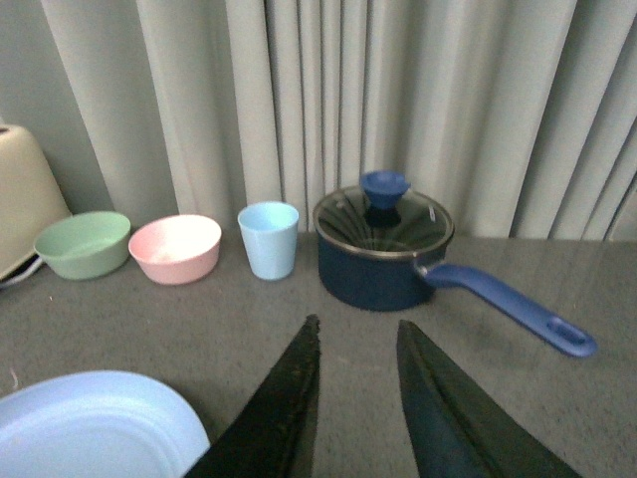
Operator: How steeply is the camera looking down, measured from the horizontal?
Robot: 30°
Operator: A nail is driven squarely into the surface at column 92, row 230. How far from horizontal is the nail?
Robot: 29°
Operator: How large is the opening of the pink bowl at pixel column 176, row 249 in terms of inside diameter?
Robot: 11.0 centimetres
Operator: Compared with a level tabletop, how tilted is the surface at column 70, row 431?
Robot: 10°
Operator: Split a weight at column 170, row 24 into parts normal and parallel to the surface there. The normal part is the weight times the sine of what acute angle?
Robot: 1°
